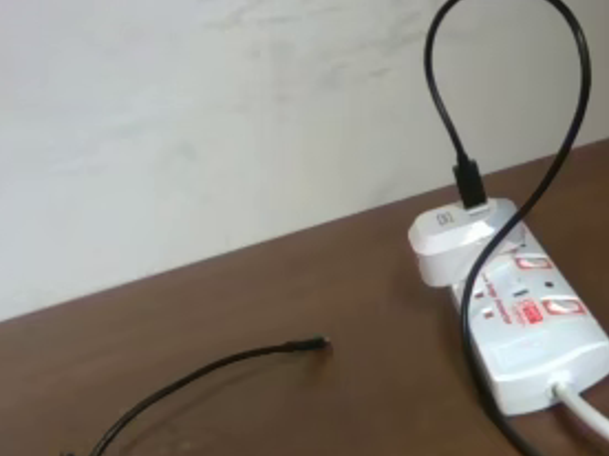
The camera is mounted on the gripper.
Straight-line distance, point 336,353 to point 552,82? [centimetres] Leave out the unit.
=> 31.3
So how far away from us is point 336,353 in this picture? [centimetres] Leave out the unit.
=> 45.0
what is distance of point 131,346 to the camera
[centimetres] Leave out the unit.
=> 54.6
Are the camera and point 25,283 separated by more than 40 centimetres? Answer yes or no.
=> yes
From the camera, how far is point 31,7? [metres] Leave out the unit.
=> 0.564
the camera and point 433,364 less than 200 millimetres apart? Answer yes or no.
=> no
